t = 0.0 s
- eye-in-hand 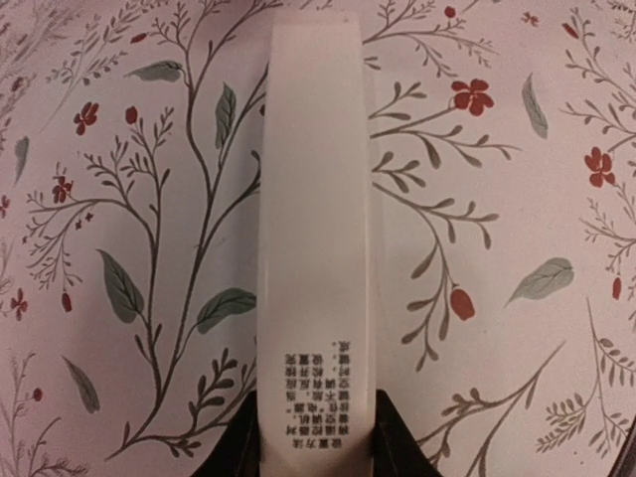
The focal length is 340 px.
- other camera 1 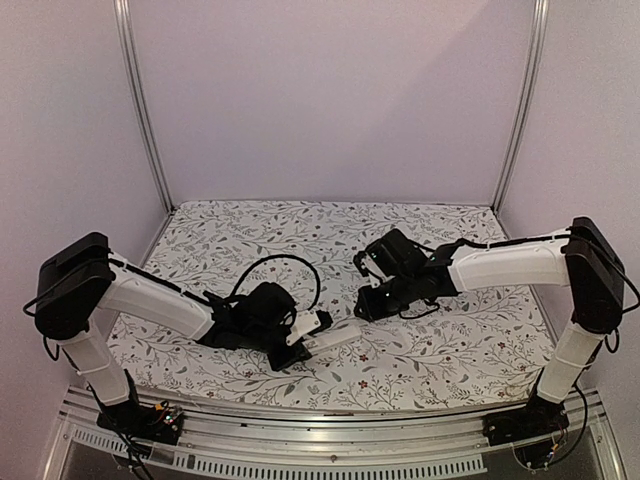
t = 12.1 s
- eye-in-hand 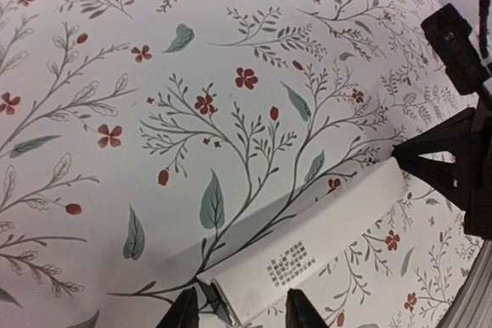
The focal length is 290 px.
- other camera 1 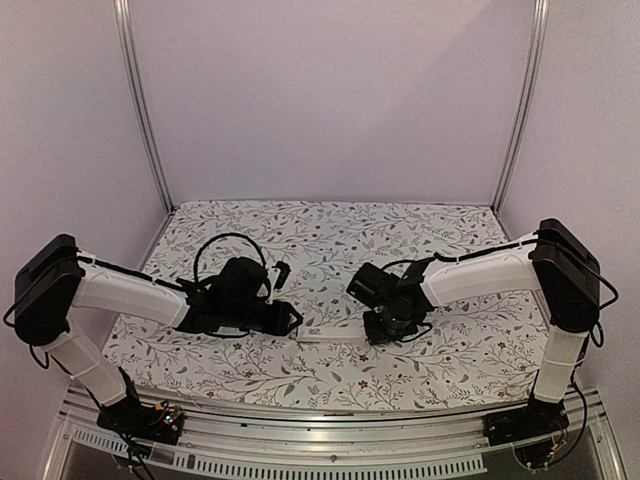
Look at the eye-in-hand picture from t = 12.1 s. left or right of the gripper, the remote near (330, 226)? Right
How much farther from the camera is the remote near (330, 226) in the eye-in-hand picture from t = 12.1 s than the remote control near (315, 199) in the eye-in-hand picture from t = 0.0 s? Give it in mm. 69 mm
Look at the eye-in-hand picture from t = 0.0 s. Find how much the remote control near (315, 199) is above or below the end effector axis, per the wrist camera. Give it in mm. Up: 59 mm
